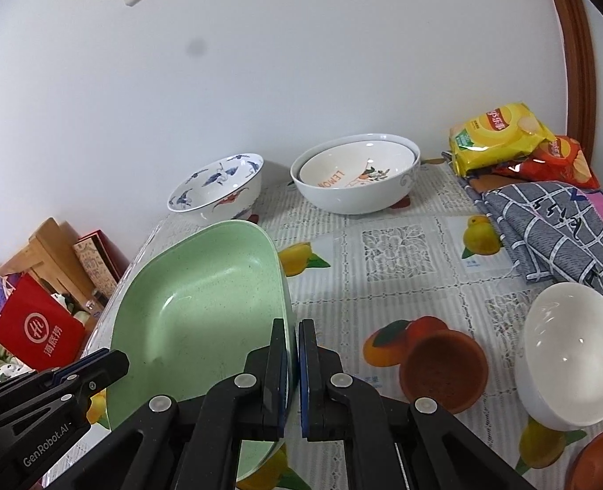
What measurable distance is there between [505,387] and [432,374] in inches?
2.83

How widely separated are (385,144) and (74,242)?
93.7 cm

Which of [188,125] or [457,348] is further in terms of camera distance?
[188,125]

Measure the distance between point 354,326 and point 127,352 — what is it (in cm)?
19.9

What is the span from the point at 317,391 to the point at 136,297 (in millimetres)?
164

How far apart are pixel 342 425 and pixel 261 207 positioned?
0.442m

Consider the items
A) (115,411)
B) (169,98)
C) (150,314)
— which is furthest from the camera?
(169,98)

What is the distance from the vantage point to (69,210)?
62.0cm

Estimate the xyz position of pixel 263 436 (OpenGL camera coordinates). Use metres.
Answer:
(-0.010, -0.053, -0.062)

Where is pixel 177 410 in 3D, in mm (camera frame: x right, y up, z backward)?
(-35, -47, -61)

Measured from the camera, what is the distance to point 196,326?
0.161 meters

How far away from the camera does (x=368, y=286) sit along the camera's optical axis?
0.925 ft

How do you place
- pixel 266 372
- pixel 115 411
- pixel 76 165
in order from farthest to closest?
pixel 76 165, pixel 115 411, pixel 266 372

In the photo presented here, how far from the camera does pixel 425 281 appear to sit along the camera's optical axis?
0.264m

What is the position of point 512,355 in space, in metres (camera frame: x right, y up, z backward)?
(0.189, -0.094, -0.173)

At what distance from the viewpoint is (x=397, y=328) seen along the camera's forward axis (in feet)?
0.770

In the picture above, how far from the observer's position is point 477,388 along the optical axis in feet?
0.477

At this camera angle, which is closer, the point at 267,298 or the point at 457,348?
the point at 267,298

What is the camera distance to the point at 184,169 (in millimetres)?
528

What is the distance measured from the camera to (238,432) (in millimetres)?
59

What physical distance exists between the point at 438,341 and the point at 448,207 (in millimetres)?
224

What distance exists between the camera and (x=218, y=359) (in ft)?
0.472

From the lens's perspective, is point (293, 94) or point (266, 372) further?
point (293, 94)
